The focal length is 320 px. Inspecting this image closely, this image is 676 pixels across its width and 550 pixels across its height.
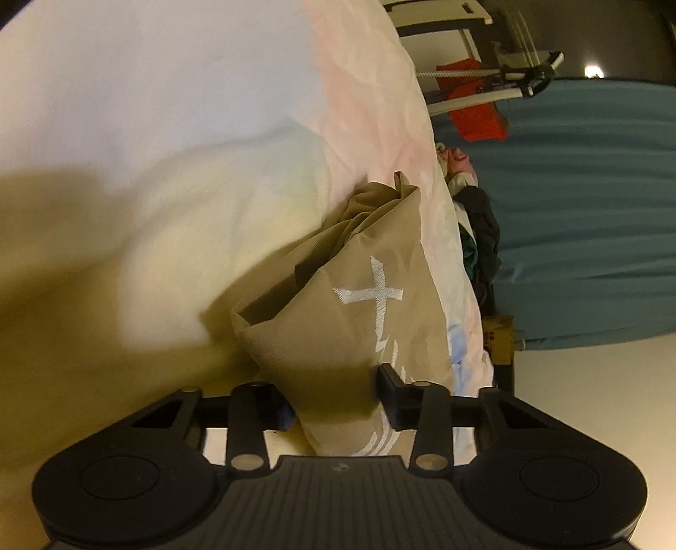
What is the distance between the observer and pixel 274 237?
166mm

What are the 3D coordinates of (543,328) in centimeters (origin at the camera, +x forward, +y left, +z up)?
(196.7, -150.5, -26.6)

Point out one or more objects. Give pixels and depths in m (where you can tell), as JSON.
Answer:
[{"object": "pastel bedspread", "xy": [169, 148], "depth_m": 0.108}, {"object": "red bag", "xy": [473, 110]}, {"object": "folded tan garment", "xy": [338, 321]}]

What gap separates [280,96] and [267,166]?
59 millimetres

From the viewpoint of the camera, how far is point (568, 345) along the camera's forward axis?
1.93 metres

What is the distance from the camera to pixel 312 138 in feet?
0.67

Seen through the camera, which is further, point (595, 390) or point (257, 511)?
point (595, 390)

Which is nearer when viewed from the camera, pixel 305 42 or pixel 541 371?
pixel 305 42

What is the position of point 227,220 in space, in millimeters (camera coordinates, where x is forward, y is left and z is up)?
(138, 53, 34)

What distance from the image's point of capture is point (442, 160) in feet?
4.33

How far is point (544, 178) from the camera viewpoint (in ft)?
4.49

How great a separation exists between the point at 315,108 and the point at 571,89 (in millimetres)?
1631

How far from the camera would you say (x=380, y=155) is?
312mm

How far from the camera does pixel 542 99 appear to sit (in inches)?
43.25

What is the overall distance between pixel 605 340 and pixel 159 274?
2704 mm

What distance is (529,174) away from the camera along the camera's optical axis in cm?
139.8

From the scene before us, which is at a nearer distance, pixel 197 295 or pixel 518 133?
pixel 197 295

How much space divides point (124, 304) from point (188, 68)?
114mm
